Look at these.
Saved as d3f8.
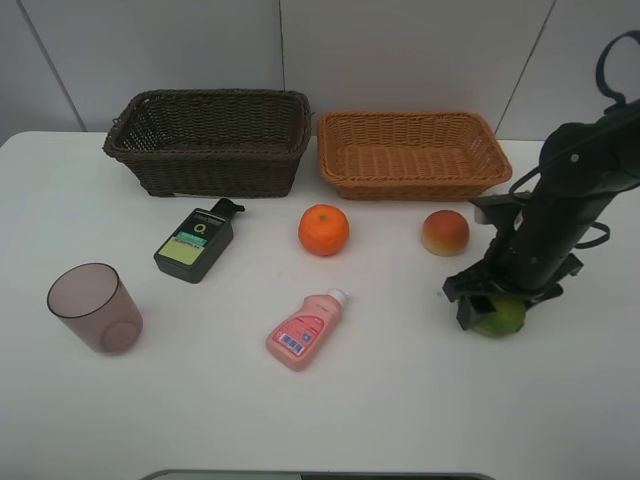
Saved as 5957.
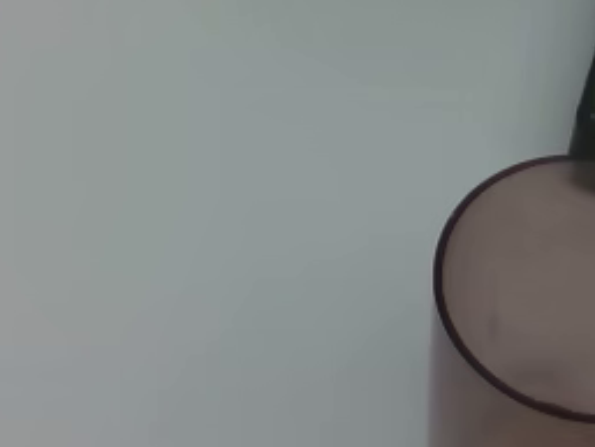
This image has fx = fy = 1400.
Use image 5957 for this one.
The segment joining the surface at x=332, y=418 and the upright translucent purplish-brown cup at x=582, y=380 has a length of 7.2cm.
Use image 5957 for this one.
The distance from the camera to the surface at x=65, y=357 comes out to 41.8cm.
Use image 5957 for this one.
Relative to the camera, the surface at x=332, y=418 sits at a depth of 40.4cm.
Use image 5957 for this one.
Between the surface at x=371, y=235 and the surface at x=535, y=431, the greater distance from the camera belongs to the surface at x=371, y=235.
